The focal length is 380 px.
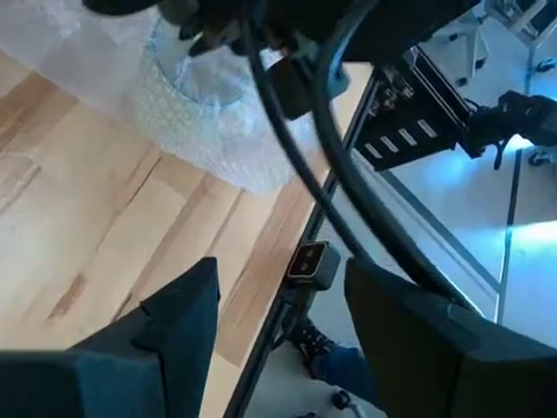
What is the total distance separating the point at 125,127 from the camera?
35.3 centimetres

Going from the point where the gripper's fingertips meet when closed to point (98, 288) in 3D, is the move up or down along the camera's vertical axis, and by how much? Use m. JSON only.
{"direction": "down", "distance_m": 0.048}

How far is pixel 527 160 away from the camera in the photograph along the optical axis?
2.790m

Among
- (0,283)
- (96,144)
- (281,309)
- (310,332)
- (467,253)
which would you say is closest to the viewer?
(0,283)

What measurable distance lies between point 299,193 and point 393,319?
39.0 centimetres

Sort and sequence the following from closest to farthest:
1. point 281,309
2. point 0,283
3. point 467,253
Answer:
point 0,283
point 281,309
point 467,253

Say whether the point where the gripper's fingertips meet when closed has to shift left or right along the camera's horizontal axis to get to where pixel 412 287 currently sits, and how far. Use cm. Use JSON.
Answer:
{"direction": "right", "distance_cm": 2.8}

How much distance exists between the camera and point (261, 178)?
43.1 cm

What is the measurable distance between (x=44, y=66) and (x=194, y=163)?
6.28 inches

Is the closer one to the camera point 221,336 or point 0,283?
point 0,283

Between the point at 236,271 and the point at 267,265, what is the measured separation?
0.041m

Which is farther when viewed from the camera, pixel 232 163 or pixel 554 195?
pixel 554 195

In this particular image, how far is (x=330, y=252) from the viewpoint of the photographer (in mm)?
401

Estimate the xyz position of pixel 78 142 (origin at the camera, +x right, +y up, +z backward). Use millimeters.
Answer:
(-180, 60, -324)

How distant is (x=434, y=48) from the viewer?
2.388 meters

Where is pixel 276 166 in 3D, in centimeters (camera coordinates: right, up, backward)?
(-0.3, 4.9, -44.2)

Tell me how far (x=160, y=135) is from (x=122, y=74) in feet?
0.229

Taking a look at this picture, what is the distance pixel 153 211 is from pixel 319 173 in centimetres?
22.7

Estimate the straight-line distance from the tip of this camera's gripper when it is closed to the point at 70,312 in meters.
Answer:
0.258

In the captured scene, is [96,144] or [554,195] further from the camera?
[554,195]

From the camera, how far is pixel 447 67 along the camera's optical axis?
7.891 feet

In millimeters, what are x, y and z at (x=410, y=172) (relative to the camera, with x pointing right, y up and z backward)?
(671, 187, -1981)

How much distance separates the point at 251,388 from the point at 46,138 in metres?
0.302

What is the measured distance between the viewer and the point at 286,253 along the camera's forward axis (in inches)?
17.08

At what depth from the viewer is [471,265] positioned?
2.100 m

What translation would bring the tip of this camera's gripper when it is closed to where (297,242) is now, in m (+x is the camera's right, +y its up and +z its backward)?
(0.019, -0.019, -0.338)

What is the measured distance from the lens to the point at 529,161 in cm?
280.8
